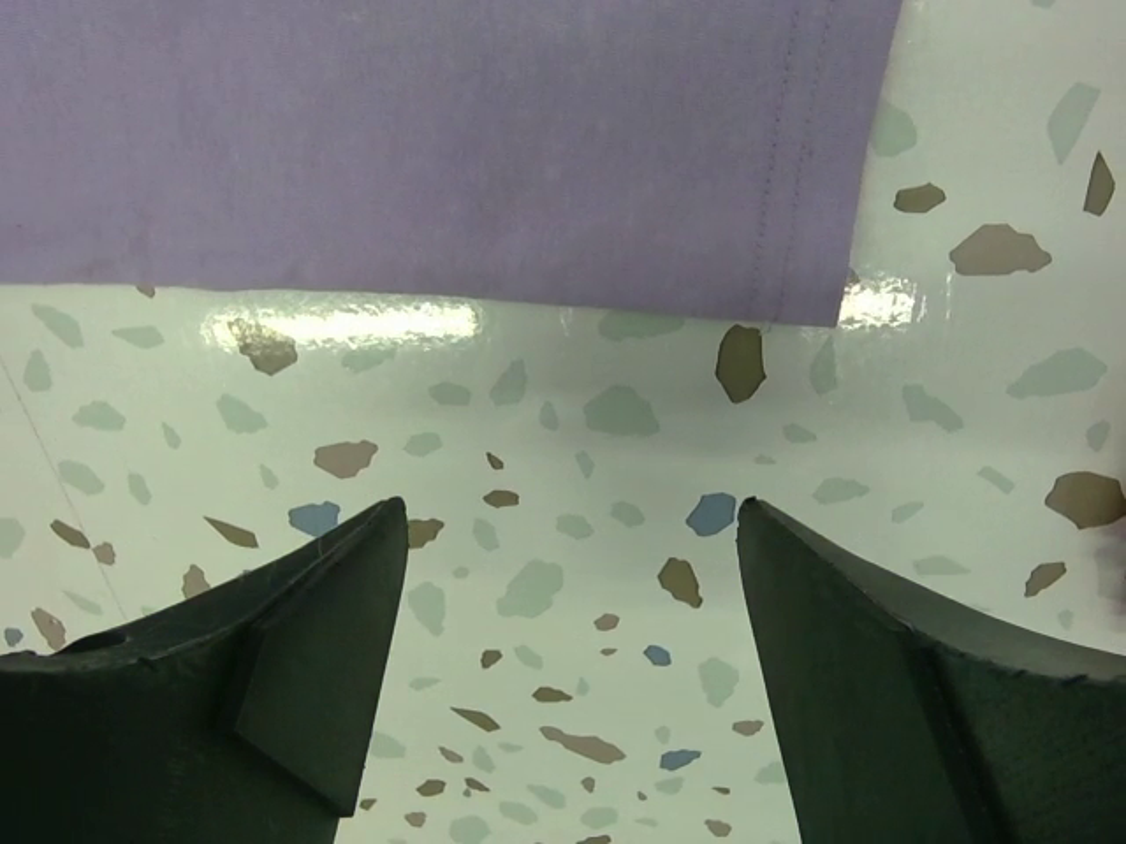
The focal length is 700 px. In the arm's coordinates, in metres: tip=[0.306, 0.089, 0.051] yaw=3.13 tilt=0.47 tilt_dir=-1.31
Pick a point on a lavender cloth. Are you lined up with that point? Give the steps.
Lavender cloth: at (604, 153)
Spot straight below the gripper: (594, 434)
Gap right in the picture ≈ 0.002 m
Gap up in the picture ≈ 0.071 m
Picture right, in the arm's axes = (cos(yaw), sin(yaw)) = (cos(3.13), sin(3.13)) = (-1.000, 0.012)
Picture up, in the arm's axes = (-sin(yaw), cos(yaw)) = (-0.012, -1.000)
Move = gap right · picture right + gap up · picture up = 0.002 · (-1.000, 0.012) + 0.071 · (-0.012, -1.000) = (-0.003, -0.071) m
Target = tip + move = (0.306, 0.089) + (-0.003, -0.071) = (0.303, 0.018) m
Length of the move = √((-0.003)² + (-0.071)²) = 0.071 m
Lined up (within 0.02 m)? 0.071 ≥ 0.02, so no
